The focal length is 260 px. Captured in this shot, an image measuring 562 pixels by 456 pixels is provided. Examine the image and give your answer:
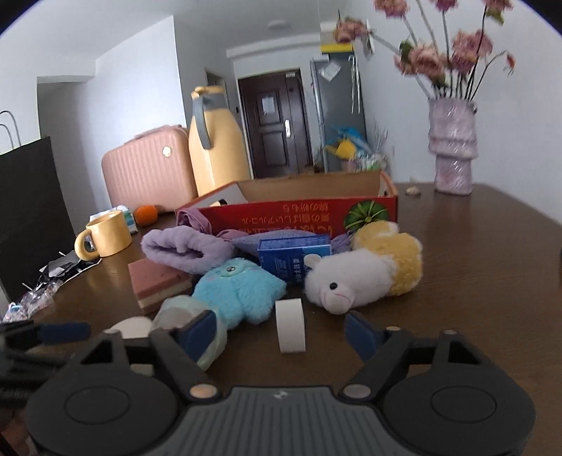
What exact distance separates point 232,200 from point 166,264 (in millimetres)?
290

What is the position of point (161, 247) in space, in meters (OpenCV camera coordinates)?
(-0.140, -0.007, 0.284)

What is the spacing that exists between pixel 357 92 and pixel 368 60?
2.260 feet

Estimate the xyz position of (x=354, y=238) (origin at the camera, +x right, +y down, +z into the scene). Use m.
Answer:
(0.080, -0.016, 0.278)

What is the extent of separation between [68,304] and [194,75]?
3305 millimetres

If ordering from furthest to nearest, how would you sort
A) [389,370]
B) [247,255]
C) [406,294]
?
[247,255] → [406,294] → [389,370]

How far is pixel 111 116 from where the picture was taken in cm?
246.3

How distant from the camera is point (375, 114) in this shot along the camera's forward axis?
2.102 metres

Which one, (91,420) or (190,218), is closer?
(91,420)

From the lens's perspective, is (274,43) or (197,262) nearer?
(197,262)

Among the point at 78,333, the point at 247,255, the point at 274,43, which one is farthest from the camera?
the point at 274,43

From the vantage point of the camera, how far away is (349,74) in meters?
2.403

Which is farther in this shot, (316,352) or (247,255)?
(247,255)

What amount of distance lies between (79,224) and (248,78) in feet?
12.777

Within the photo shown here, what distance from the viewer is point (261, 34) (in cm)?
300.7

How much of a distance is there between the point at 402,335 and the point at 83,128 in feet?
13.647

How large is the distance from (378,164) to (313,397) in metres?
2.106

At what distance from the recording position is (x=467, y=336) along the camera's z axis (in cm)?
17.1

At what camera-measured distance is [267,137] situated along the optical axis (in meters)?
4.462

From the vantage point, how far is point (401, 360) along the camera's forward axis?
0.072m

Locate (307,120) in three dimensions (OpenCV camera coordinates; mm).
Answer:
(463, -2373, 4207)

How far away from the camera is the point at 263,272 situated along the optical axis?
0.834 feet

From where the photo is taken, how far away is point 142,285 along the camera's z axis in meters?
0.268
